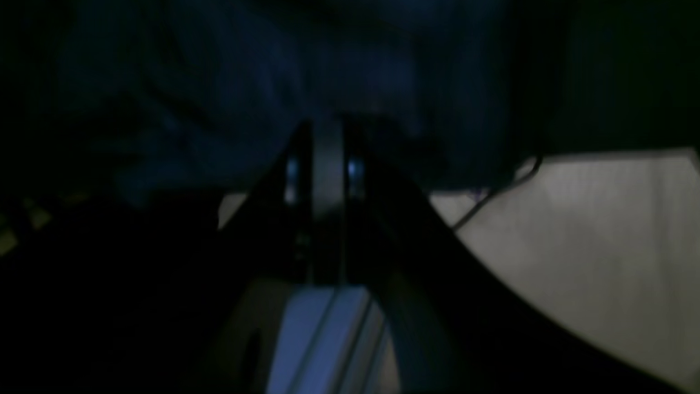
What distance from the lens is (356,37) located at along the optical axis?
13.5 cm

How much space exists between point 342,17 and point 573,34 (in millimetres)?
75

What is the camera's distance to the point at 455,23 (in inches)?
4.86

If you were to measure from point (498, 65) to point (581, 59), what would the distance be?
0.081ft

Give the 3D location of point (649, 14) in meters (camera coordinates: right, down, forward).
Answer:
(0.087, -0.053, 0.110)

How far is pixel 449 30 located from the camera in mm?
125

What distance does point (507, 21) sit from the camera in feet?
0.396

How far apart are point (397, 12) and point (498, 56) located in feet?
0.122

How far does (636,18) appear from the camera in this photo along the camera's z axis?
111 millimetres

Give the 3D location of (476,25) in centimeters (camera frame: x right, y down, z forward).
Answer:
(4.1, -5.6, 12.3)

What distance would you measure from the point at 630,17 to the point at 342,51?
0.296 feet

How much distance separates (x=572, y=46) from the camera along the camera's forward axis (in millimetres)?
121

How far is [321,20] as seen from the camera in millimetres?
135

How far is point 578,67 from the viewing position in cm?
12.4

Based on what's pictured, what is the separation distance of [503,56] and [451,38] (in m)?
0.019

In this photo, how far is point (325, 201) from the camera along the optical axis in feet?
0.294

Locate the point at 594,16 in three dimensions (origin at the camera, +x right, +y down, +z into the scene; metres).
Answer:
(0.074, -0.055, 0.114)
